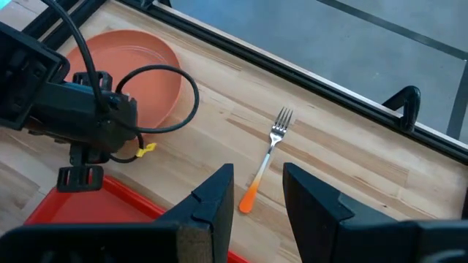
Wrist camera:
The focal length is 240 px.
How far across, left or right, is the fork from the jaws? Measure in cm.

4.0 centimeters to the right

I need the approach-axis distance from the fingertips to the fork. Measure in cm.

29.7 centimeters

